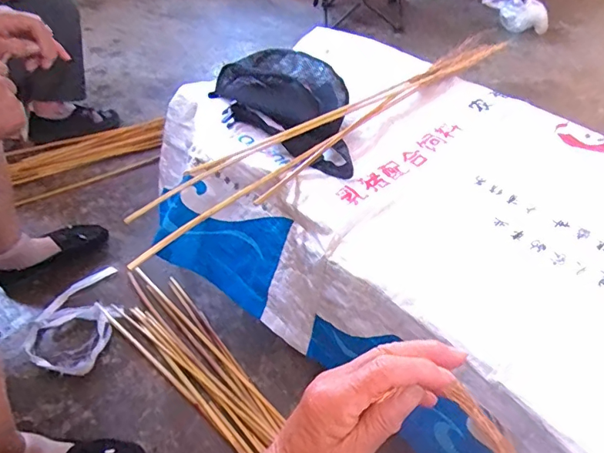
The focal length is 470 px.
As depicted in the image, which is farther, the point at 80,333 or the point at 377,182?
the point at 80,333

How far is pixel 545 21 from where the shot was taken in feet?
4.845

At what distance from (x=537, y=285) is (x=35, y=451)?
72.9 centimetres

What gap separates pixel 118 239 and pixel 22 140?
1.775 feet

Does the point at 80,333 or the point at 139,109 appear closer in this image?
the point at 80,333

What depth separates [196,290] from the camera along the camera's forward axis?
3.446 feet

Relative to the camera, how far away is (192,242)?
0.859 m

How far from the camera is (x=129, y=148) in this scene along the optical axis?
4.408ft

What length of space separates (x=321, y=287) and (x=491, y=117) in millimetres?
413

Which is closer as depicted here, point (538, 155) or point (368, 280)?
point (368, 280)

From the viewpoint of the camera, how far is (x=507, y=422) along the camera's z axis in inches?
18.54

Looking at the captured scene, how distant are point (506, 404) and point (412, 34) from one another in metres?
1.448

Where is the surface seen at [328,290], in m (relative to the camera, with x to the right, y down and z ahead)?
(0.038, 0.088, 0.648)

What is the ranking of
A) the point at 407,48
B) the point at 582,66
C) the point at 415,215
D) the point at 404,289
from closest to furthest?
the point at 404,289, the point at 415,215, the point at 582,66, the point at 407,48

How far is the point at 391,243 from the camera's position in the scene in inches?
24.10

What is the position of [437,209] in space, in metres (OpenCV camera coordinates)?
(0.193, -0.025, 0.653)

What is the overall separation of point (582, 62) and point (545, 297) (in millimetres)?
1195

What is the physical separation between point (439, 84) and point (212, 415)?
0.718m

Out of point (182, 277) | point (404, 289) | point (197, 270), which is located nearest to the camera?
point (404, 289)

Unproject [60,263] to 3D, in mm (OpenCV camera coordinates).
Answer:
(-531, 81, 1076)

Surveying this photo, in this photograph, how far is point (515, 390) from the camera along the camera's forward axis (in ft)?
1.538

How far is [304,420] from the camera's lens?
275mm

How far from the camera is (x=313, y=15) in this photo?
1.717 metres
